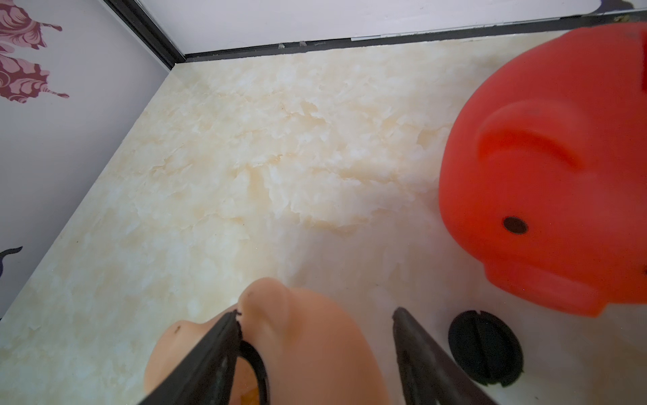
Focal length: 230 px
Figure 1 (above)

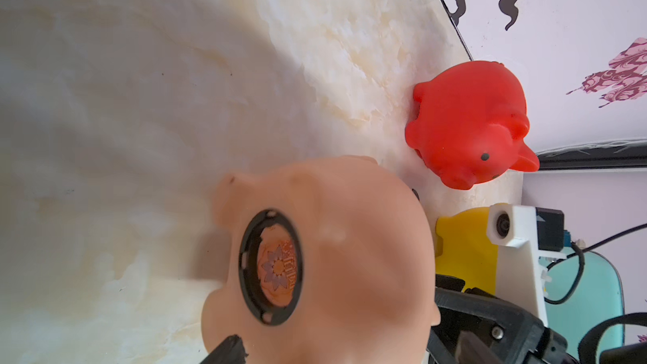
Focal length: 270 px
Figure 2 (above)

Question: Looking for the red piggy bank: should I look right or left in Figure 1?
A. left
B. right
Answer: B

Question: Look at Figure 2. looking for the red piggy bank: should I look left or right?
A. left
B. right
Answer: B

